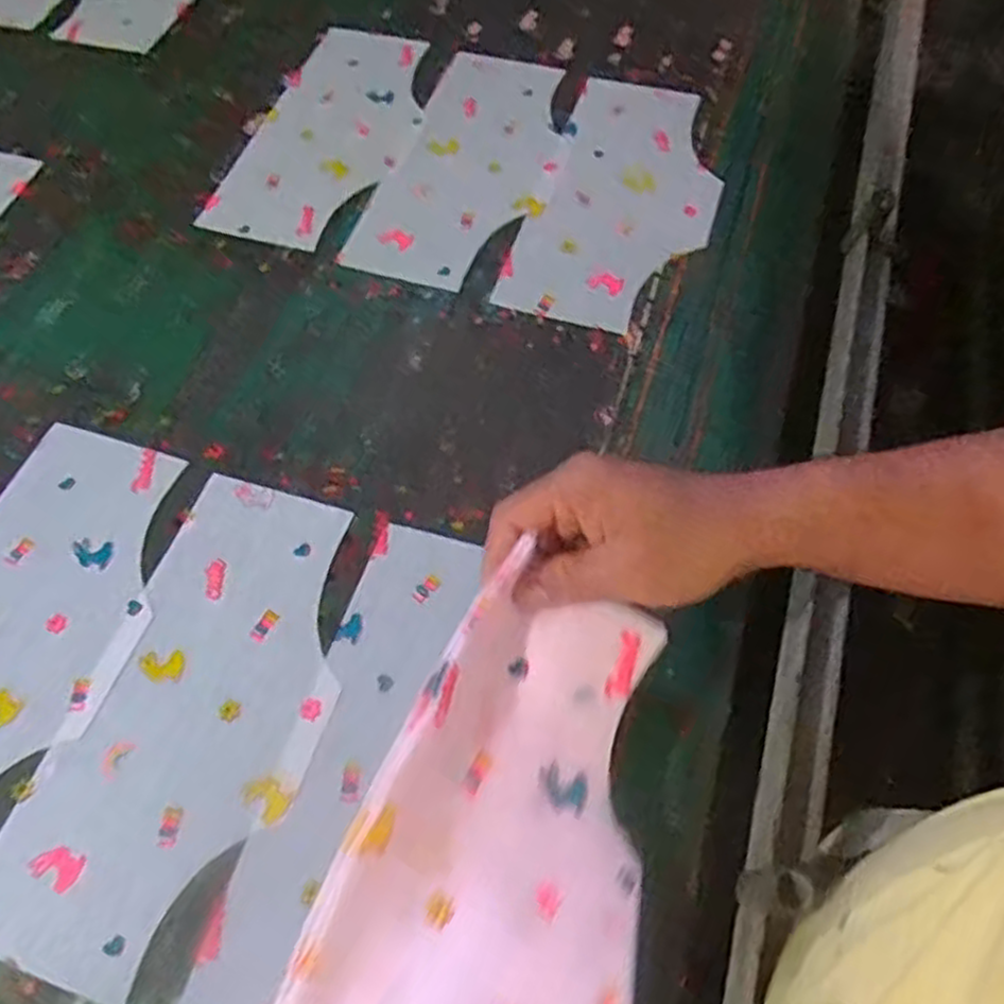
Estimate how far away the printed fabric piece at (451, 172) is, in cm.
71.8
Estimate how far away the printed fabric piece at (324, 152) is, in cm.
74.6
